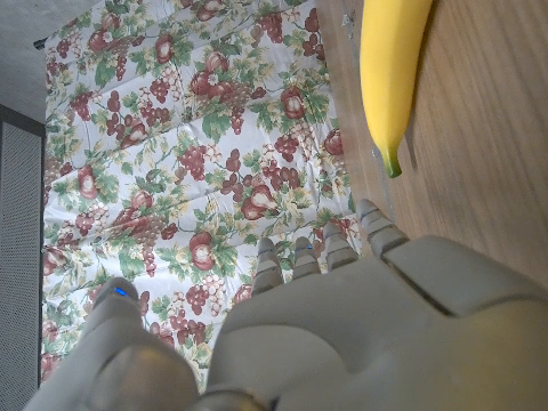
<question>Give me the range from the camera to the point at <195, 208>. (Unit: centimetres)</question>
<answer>66 centimetres</answer>
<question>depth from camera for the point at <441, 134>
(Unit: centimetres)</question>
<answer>18 centimetres</answer>
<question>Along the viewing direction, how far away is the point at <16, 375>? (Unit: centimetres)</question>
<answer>112 centimetres</answer>
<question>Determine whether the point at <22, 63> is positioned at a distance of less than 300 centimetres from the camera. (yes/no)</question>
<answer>yes</answer>
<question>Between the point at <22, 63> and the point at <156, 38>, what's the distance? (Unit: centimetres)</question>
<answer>82 centimetres</answer>
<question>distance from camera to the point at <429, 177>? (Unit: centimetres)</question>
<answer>20 centimetres</answer>
